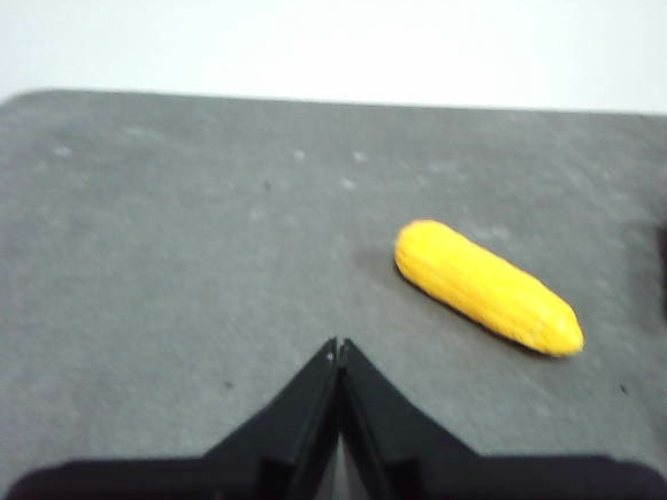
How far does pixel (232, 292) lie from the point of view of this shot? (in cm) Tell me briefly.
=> Close to 34.8cm.
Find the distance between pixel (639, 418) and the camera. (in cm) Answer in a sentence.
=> It's about 27.3cm away.
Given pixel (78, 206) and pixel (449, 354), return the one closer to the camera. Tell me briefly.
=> Pixel (449, 354), by the look of it.
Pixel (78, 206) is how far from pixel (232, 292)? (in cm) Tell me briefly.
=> Straight line: 18.0cm.
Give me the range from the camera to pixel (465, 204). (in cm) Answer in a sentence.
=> It's about 48.1cm away.
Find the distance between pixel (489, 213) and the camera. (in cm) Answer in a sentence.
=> It's roughly 46.7cm from the lens.
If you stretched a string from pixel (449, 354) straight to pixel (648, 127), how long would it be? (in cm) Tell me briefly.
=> Around 56.9cm.
